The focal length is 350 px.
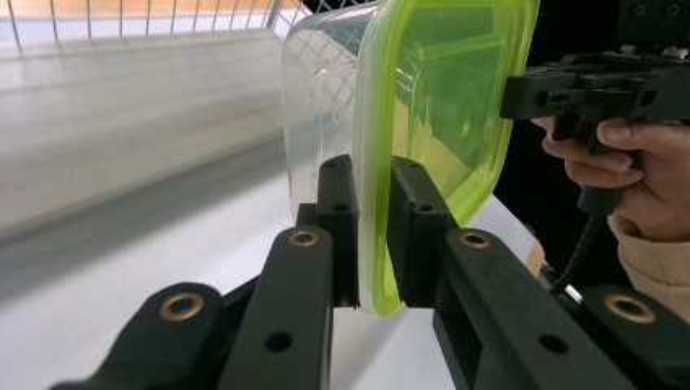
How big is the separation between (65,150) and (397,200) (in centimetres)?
26.2

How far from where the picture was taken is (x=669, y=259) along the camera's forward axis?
270 millimetres

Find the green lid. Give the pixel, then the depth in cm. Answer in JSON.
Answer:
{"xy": [443, 98], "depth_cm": 18.6}

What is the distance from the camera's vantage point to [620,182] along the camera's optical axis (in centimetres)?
24.2

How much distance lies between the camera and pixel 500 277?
64 millimetres

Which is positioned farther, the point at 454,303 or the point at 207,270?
the point at 207,270

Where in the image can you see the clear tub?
(321, 106)

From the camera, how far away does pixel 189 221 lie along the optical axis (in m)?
0.27

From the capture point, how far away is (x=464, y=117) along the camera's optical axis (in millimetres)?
199

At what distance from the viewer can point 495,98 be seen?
0.665ft

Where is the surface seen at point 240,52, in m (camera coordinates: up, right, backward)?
(0.165, -0.122, -0.407)

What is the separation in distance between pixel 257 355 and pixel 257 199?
10.75 inches

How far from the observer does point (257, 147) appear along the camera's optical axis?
0.35 metres

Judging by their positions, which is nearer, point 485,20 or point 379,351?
point 485,20

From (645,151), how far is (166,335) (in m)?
0.29

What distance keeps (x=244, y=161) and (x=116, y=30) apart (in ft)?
0.58

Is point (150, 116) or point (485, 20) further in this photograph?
point (150, 116)

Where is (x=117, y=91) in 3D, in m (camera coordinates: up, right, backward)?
(0.087, -0.191, -0.295)

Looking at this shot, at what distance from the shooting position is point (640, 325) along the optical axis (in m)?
0.06
